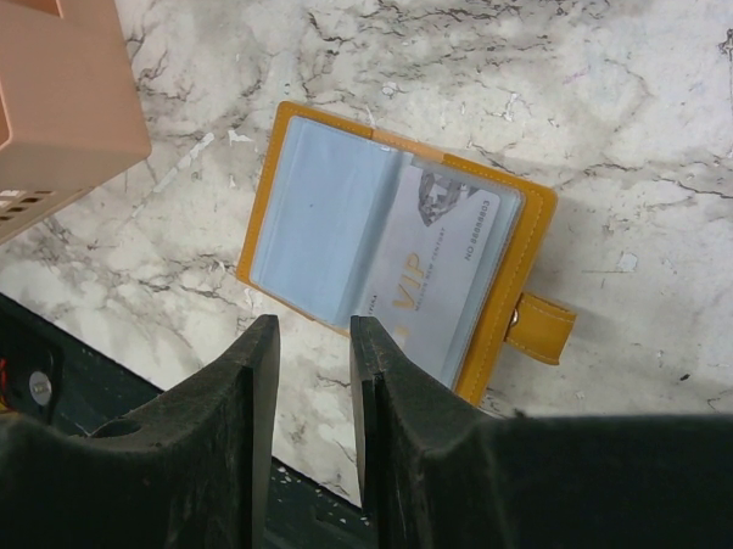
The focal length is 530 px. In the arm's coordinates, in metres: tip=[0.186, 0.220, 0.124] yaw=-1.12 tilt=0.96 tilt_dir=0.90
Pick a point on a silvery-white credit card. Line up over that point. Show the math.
Silvery-white credit card: at (441, 211)
Spot straight below the gripper: (432, 294)
Offset right in the picture ≈ 0.002 m
Offset up in the picture ≈ 0.034 m
Picture right, in the arm's axes = (cos(yaw), sin(yaw)) = (cos(-1.12), sin(-1.12)) = (0.436, -0.900)
Picture up, in the arm's axes = (-sin(yaw), cos(yaw)) = (0.900, 0.436)
Move = offset right × picture right + offset up × picture up = 0.002 × (0.436, -0.900) + 0.034 × (0.900, 0.436) = (0.031, 0.013) m
Goal = tip + move = (0.186, 0.220) + (0.031, 0.013) = (0.217, 0.233) m
Length of the move = √(0.031² + 0.013²) = 0.034 m
Already lined up (within 0.02 m)? 0.034 ≥ 0.02, so no
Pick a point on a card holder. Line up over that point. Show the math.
Card holder: at (395, 231)
Spot straight below the gripper: (432, 294)
Offset right in the picture ≈ -0.023 m
Offset up in the picture ≈ 0.027 m
Picture right, in the arm's axes = (cos(yaw), sin(yaw)) = (cos(-1.12), sin(-1.12)) = (0.436, -0.900)
Picture up, in the arm's axes = (-sin(yaw), cos(yaw)) = (0.900, 0.436)
Move = offset right × picture right + offset up × picture up = -0.023 × (0.436, -0.900) + 0.027 × (0.900, 0.436) = (0.014, 0.032) m
Goal = tip + move = (0.186, 0.220) + (0.014, 0.032) = (0.200, 0.252) m
Length of the move = √(0.014² + 0.032²) = 0.035 m
Already lined up (within 0.02 m)? 0.035 ≥ 0.02, so no
